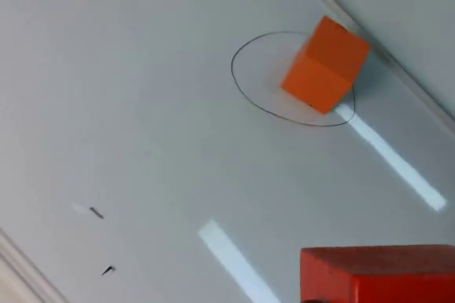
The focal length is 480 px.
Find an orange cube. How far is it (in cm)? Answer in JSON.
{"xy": [327, 64], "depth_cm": 39.3}
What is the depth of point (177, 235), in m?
0.364
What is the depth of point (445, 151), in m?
0.482
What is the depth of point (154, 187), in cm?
37.2
